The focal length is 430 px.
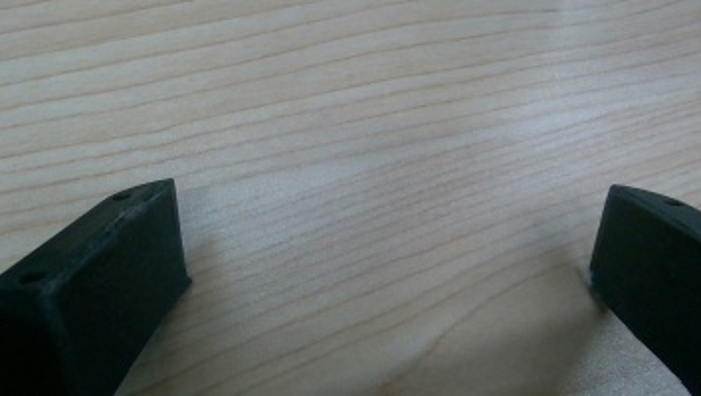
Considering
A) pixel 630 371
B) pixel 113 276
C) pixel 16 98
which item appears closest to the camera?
pixel 113 276

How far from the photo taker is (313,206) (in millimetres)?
107

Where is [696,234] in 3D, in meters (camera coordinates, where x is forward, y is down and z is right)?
(0.065, 0.005, 0.052)

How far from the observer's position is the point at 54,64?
0.404 ft

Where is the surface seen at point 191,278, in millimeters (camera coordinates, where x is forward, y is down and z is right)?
(100, 19, -37)

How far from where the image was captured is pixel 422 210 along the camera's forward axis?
10.7 centimetres

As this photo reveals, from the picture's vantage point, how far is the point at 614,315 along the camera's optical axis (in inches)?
3.86

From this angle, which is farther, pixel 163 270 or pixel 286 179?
pixel 286 179

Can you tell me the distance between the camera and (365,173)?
11.1 cm

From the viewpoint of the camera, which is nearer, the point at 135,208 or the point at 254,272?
the point at 135,208

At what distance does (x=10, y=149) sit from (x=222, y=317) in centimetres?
7.5

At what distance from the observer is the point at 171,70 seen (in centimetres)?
12.3

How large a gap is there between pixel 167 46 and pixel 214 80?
0.02 metres

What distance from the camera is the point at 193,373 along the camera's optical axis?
0.09m

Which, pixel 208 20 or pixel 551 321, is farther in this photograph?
pixel 208 20

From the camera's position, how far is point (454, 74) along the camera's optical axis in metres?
0.12

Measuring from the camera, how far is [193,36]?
12.8 cm

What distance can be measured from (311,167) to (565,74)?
0.08 metres

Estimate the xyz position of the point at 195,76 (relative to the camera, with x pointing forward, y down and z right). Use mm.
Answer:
(122, -35, -45)

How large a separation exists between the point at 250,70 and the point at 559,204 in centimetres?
9.2

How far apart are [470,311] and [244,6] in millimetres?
111

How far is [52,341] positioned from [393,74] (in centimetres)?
10.1

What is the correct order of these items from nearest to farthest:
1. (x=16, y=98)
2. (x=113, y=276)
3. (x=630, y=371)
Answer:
(x=113, y=276) < (x=630, y=371) < (x=16, y=98)
